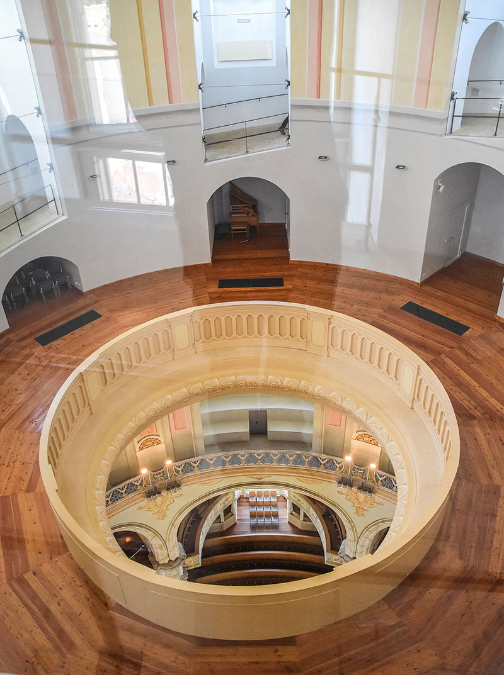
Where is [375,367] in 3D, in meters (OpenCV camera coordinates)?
(1.90, 0.45, 8.69)

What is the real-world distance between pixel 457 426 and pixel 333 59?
5.42m

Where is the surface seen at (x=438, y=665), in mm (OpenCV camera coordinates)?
(1466, 2585, 4461)

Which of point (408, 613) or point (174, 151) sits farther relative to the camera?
point (174, 151)

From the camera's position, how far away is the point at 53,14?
5938mm

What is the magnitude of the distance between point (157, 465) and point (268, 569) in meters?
2.77

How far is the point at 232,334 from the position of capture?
375 inches

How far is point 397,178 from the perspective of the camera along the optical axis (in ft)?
29.5

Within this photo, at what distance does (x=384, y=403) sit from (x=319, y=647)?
4257 mm

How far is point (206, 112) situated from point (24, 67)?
153 inches

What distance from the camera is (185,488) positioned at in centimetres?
1043

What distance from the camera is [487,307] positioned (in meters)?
9.27

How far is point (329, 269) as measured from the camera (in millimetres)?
10156

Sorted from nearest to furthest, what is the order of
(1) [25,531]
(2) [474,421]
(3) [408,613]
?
(3) [408,613] → (1) [25,531] → (2) [474,421]

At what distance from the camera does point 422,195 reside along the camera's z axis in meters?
9.18

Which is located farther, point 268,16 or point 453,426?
point 268,16

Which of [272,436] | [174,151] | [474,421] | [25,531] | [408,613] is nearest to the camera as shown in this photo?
[408,613]

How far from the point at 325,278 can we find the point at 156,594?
646 centimetres

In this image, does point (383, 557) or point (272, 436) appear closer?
point (383, 557)

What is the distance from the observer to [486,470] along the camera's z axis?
6.50 metres

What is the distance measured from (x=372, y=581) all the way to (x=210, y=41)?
713cm

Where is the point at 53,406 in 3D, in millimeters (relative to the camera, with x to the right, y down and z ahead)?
(-2473, 865, 7070)

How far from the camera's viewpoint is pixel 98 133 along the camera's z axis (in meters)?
7.17
